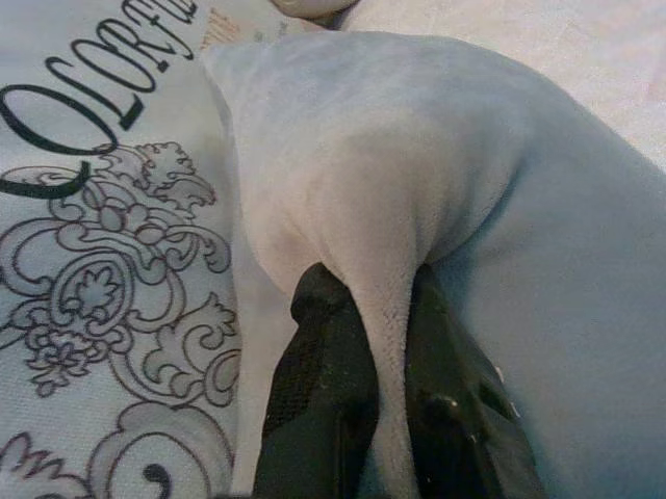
**What distance separates the surface at (26, 168) from the camera (cm)?**
Its depth is about 18.6 cm.

**Between the grey pillow at (416, 167) and the surface at (33, 177), which is nearer the lens?**
The grey pillow at (416, 167) sits closer.

**What's the distance between the surface at (214, 473) and the surface at (26, 168) (cm)?**
The distance is about 15.3 cm.

**the depth at the surface at (551, 357) (cm)?**
Its depth is about 9.2 cm.

**I'd like to know which is nearer the camera: the surface at (120, 294) or the surface at (590, 403).**
The surface at (590, 403) is nearer.

**Tell me the distance from the camera to the surface at (149, 362). Answer in cm.**
Roughly 16.4 cm from the viewpoint.

**I'd like the distance from the camera to the surface at (214, 473). Answer in cm.**
The camera is 15.2 cm from the surface at (214, 473).

